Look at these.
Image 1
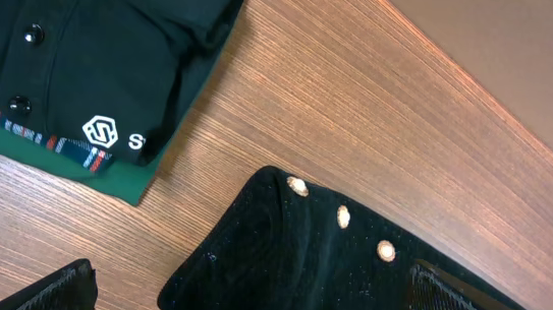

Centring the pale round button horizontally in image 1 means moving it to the left.
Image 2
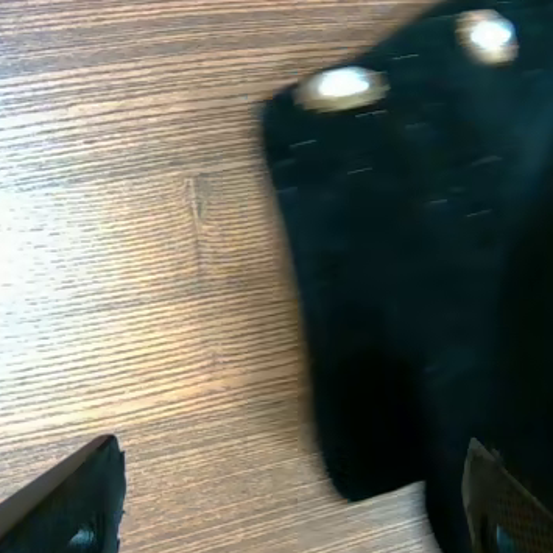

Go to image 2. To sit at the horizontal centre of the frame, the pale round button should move left.
